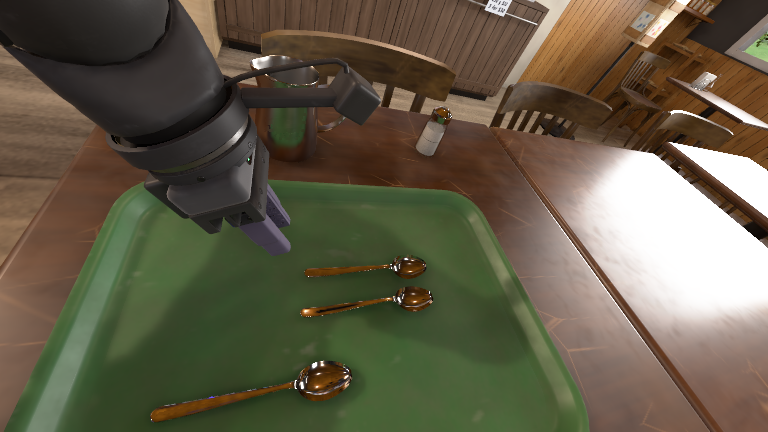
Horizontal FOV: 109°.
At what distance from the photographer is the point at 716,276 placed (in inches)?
21.15

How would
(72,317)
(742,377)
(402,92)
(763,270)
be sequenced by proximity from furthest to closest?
(402,92) → (763,270) → (742,377) → (72,317)

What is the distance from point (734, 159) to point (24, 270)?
2.077 metres

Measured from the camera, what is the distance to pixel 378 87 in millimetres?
2303

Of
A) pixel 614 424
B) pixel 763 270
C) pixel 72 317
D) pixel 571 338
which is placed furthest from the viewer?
pixel 763 270

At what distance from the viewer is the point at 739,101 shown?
288.5cm

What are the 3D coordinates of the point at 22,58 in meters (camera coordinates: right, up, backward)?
(-0.131, 0.057, -0.100)

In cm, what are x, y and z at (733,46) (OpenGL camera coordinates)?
(369.2, 179.0, -292.5)

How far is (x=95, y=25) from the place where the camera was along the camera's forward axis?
0.318ft

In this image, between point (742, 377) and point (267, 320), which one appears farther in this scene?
point (742, 377)

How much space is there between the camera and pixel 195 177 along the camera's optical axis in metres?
0.148

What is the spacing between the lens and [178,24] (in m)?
0.125

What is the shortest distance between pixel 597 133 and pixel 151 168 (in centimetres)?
415.0

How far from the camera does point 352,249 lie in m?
0.326

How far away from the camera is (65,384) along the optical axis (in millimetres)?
184

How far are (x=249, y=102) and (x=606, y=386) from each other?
445mm

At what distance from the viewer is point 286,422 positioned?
0.210 metres

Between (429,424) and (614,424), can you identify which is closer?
(429,424)

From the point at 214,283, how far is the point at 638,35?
3.228m

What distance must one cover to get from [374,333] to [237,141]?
0.209m

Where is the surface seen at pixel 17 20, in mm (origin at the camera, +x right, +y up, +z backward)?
(-117, 62, -88)

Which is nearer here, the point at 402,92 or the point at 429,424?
the point at 429,424

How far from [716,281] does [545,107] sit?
61.7 centimetres
